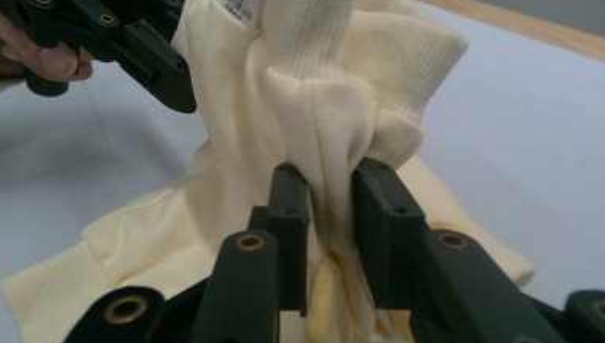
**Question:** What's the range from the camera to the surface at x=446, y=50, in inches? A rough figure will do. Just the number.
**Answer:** 4

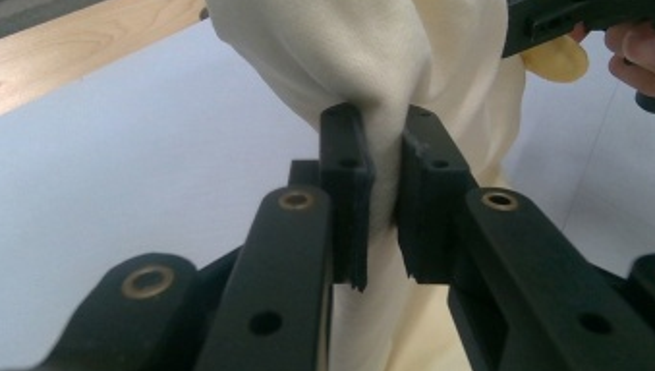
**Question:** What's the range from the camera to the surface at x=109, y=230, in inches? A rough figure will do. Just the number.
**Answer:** 8

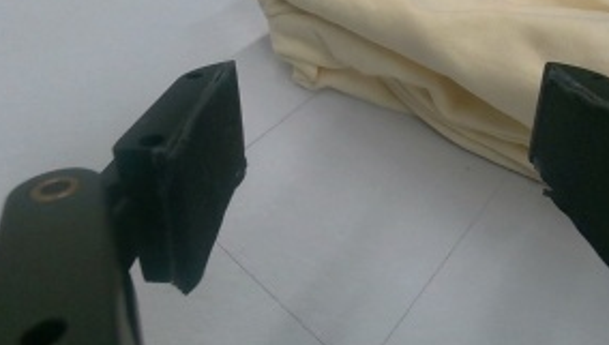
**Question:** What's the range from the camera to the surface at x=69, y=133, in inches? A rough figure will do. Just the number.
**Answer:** 8

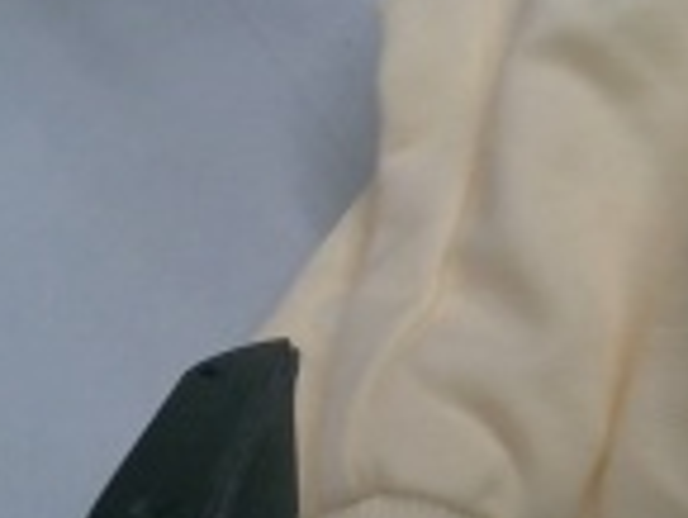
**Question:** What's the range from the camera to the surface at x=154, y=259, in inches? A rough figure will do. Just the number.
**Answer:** 8

